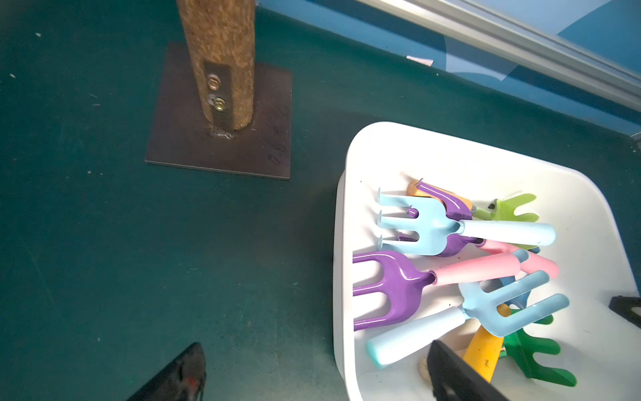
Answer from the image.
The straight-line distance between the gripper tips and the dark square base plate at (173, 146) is 22.5 centimeters.
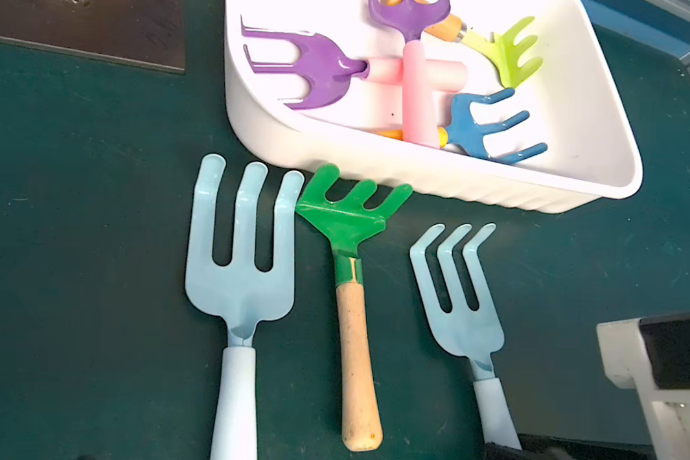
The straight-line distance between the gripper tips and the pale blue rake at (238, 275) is 16.8 centimeters.
